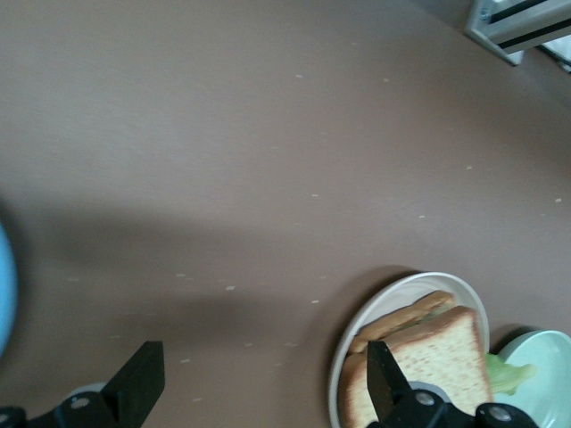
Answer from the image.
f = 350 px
Question: What distance along the pointing axis separates the jaws from the lettuce? Tell me briefly.
Answer: Estimated 18.0 cm.

Question: How far does the blue plate near (x=9, y=283) sit from the gripper fingertips? Tell me briefly.
Answer: 14.9 cm, roughly.

Question: how far ahead along the gripper direction is the top bread slice near (x=437, y=302)
Tell me briefly.
Answer: The top bread slice near (x=437, y=302): 17.5 cm.

